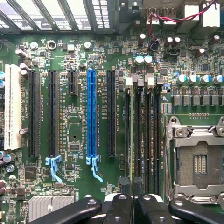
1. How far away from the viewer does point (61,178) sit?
I'd estimate 19.8 centimetres.
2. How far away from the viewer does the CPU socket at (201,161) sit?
I'd estimate 19.2 centimetres.
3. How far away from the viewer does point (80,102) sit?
I'd estimate 20.1 centimetres.
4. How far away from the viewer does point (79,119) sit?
I'd estimate 20.0 centimetres.
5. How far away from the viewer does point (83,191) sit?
I'd estimate 19.7 centimetres.
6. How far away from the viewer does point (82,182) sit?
I'd estimate 19.7 centimetres.
